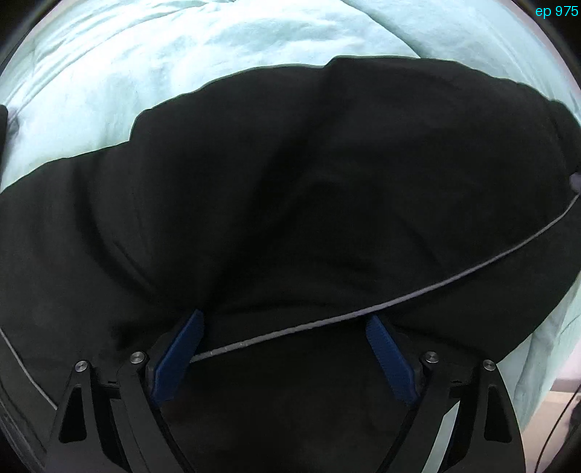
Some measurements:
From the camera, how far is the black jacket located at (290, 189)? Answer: 9.9 cm.
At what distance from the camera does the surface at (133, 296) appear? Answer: 9.8 cm.
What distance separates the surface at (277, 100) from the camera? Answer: 9.0 cm.
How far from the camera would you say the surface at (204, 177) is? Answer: 9.4 cm.
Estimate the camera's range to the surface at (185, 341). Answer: 8.7 cm.
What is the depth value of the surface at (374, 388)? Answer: 9.9 cm.
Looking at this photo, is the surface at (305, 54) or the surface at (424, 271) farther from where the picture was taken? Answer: The surface at (305, 54).
